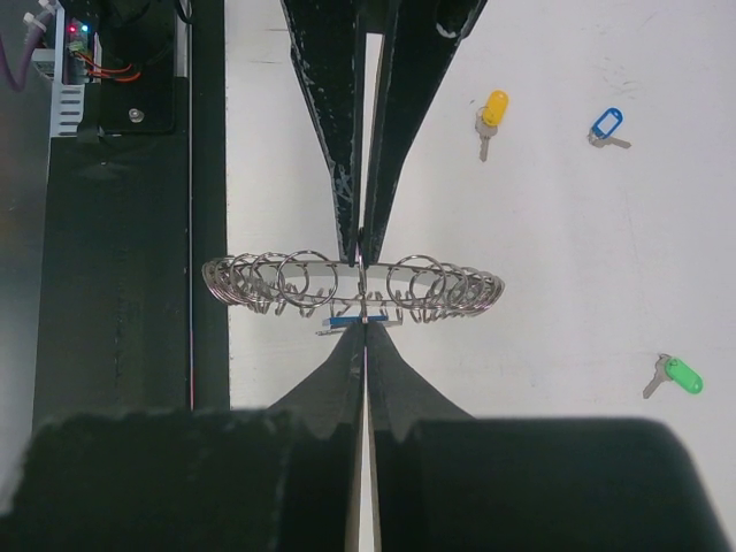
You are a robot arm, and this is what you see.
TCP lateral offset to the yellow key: 144 millimetres right
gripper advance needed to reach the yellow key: 389 millimetres
